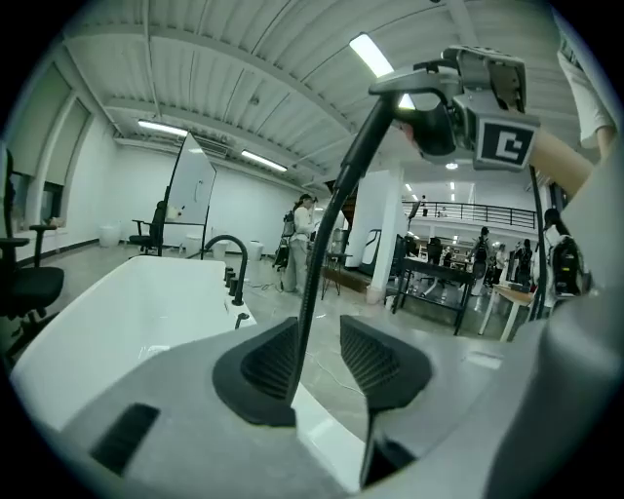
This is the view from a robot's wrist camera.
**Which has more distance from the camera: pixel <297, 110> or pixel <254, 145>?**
pixel <254, 145>

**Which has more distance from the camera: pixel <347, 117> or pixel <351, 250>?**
pixel <351, 250>

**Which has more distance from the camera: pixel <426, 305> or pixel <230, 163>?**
pixel <230, 163>

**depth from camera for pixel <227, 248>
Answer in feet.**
13.0 ft

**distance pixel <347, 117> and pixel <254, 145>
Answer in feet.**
6.7 ft

